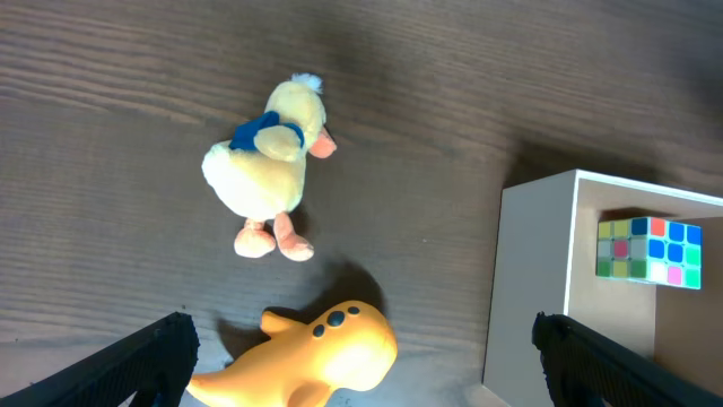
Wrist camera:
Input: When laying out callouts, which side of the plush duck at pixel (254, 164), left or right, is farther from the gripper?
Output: left
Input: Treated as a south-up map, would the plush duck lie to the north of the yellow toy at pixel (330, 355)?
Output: no
